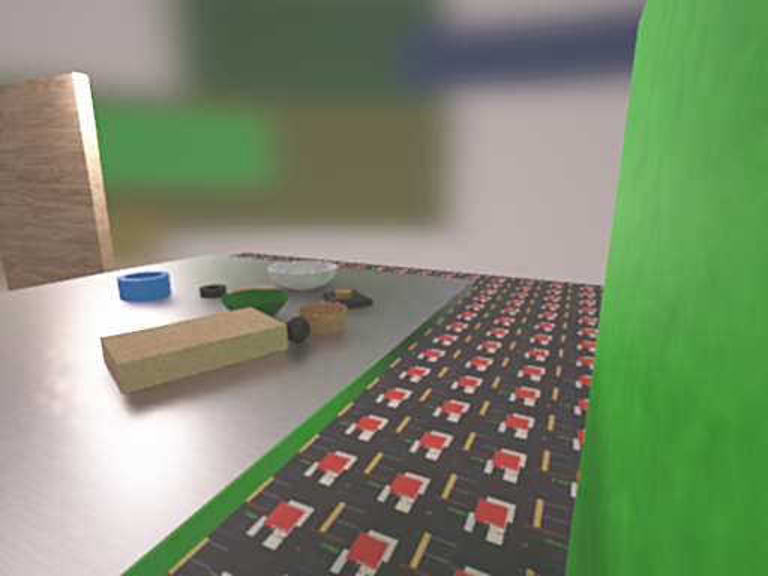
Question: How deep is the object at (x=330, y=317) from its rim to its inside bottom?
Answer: 0.032 metres

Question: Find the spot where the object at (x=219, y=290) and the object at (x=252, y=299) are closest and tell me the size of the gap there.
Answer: 0.132 metres

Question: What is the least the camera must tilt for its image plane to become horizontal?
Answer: 76 degrees

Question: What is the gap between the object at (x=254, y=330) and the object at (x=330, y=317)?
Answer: 0.057 metres

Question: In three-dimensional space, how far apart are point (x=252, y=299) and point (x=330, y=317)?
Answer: 0.222 metres

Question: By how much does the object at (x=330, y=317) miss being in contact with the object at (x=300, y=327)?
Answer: 0.018 metres

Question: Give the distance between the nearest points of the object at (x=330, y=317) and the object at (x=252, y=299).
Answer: 0.040 metres

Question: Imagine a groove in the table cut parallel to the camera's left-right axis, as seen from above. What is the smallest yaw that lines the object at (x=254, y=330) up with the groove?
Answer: 42 degrees

